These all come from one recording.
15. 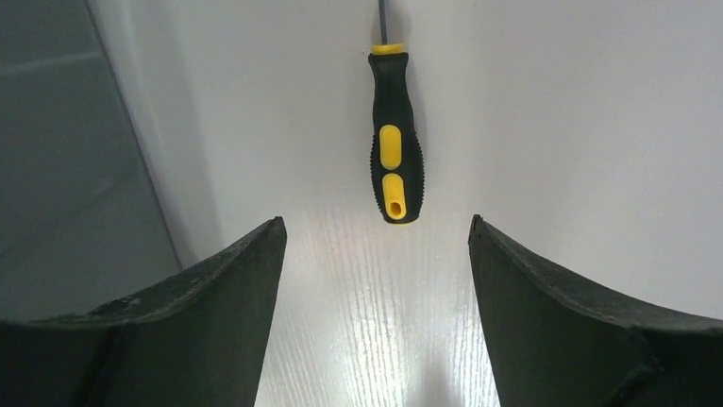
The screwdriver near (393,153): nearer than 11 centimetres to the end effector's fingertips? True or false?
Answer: true
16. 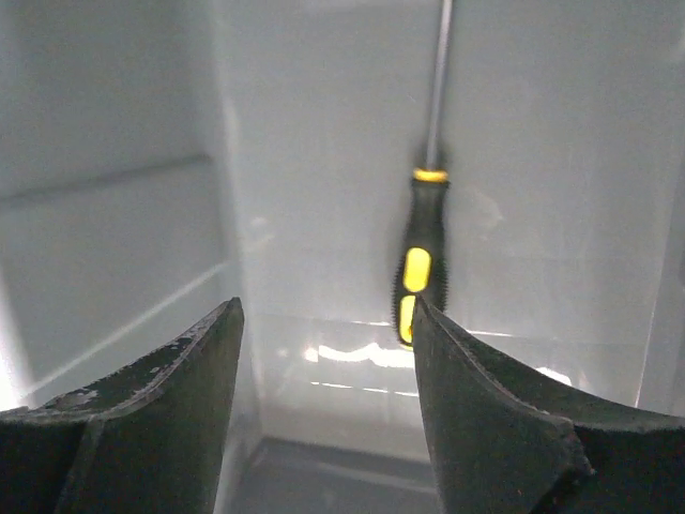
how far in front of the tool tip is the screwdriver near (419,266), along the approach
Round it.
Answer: approx. 7 centimetres
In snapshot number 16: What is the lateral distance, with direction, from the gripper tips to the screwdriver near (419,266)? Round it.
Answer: 5 centimetres right
